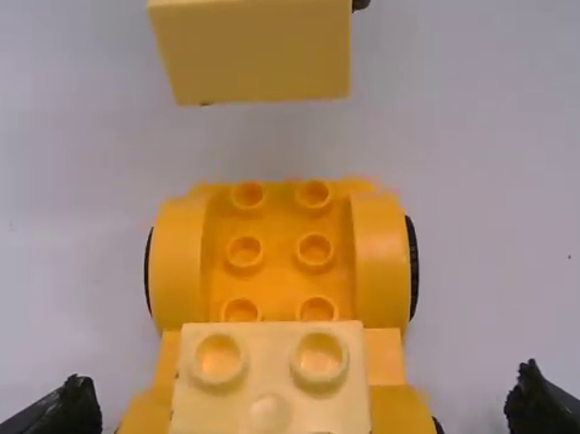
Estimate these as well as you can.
What distance is the car at (278,239) from the robot's fingertips? Answer: 37 mm
